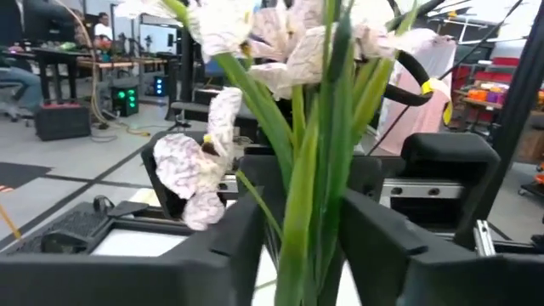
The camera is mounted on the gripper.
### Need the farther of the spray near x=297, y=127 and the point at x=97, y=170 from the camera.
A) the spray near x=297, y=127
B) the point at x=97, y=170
B

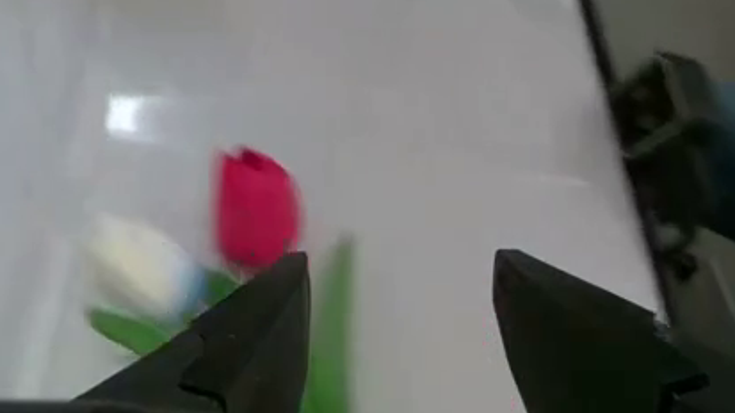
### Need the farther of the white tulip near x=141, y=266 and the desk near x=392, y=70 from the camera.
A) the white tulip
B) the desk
B

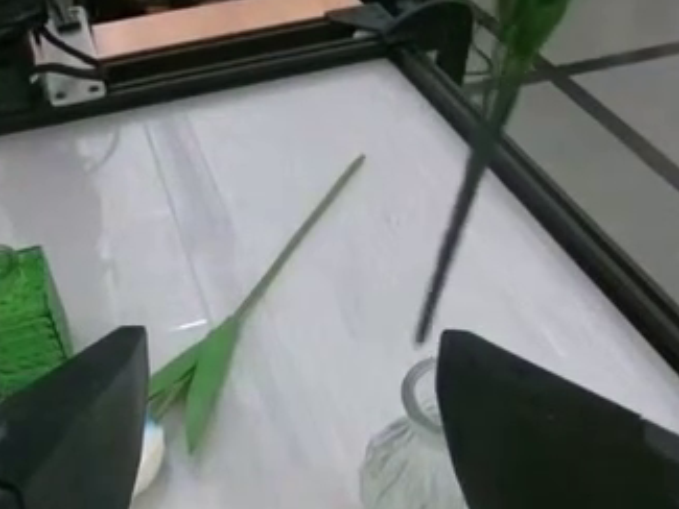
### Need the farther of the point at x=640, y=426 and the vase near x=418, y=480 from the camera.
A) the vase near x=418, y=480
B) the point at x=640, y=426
A

